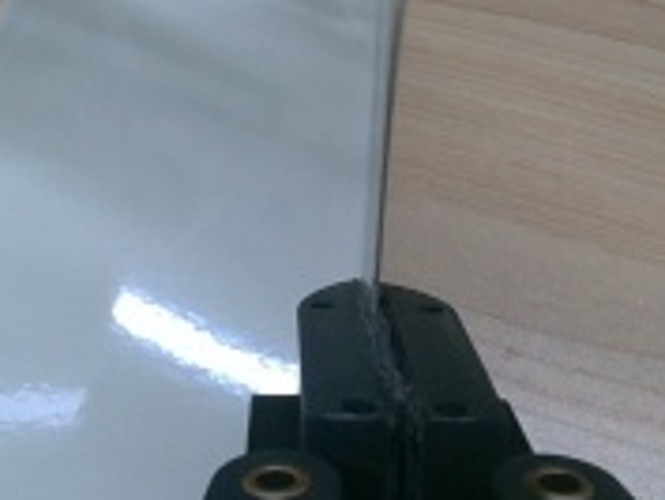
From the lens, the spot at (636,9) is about 18.5 cm away.
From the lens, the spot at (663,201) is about 15.7 cm away.
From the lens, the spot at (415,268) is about 15.0 cm away.
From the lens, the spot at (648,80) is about 17.4 cm away.
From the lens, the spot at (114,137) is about 16.9 cm away.
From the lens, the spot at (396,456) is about 7.9 cm away.
